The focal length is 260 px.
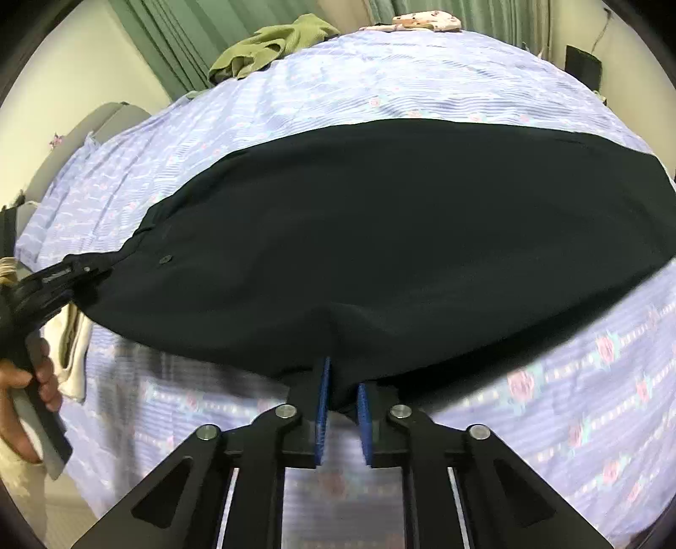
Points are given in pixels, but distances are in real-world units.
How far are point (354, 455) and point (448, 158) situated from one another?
0.769 feet

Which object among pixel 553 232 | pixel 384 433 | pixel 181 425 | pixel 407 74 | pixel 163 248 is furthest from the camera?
pixel 407 74

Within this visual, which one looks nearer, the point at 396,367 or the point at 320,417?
the point at 320,417

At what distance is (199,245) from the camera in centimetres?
21.4

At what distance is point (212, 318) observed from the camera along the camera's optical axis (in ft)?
0.538

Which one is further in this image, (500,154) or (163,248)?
(163,248)

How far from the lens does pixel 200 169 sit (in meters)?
0.331

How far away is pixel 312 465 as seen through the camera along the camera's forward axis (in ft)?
0.212

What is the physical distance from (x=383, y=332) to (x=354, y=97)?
1.162 feet

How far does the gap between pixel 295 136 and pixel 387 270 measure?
190 millimetres

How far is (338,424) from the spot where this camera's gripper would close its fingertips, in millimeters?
50

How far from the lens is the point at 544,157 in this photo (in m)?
0.170

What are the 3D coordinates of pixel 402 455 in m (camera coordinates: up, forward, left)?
(-0.048, 0.064, -0.018)

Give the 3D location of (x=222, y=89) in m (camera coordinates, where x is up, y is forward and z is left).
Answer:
(0.747, 0.684, 0.445)

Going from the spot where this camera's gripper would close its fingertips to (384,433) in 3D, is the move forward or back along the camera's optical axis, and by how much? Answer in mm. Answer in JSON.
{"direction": "back", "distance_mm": 57}

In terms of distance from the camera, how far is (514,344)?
0.133m

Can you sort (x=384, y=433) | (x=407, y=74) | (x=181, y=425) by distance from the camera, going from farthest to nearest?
1. (x=407, y=74)
2. (x=181, y=425)
3. (x=384, y=433)

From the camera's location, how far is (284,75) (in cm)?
45.2

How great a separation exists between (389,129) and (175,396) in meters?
0.325

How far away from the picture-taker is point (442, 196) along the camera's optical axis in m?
0.176

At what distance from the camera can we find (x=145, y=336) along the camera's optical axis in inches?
6.24

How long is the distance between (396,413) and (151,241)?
1.028 feet

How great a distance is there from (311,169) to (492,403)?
0.235 m

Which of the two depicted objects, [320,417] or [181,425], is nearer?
[320,417]

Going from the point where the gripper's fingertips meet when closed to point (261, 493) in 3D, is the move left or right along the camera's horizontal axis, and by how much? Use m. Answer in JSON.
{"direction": "left", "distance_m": 0.020}

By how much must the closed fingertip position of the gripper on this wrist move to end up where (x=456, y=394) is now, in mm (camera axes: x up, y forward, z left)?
(-25, 5, -66)

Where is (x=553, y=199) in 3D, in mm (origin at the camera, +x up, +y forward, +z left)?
(72, 150, -170)
